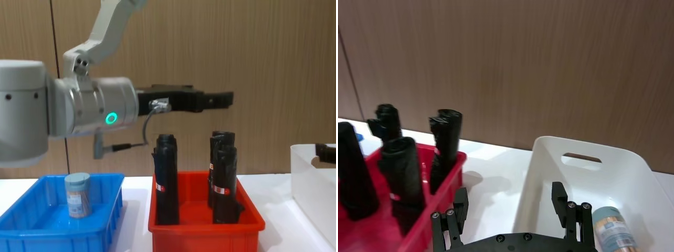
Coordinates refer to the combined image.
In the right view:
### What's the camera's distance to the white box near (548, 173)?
About 0.446 m

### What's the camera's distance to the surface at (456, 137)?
About 0.371 m

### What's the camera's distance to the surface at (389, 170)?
About 0.255 m

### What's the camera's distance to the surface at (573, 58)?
About 0.455 m

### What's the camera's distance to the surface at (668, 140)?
About 0.489 m

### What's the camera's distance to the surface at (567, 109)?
About 0.508 m

